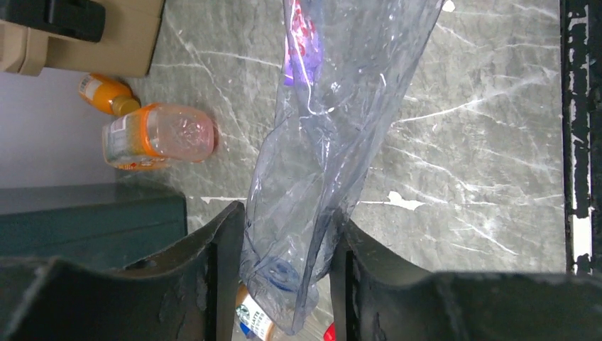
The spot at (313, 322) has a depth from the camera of 361 millimeters.
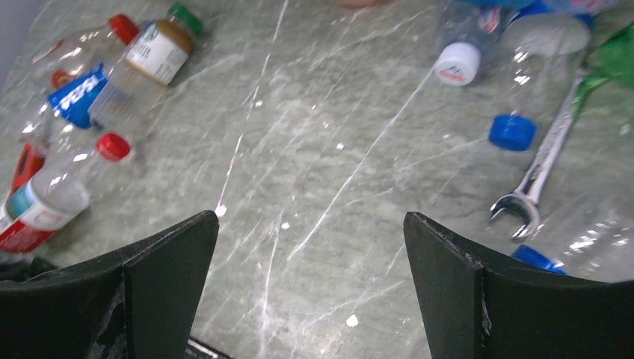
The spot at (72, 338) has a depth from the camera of 65 millimeters.
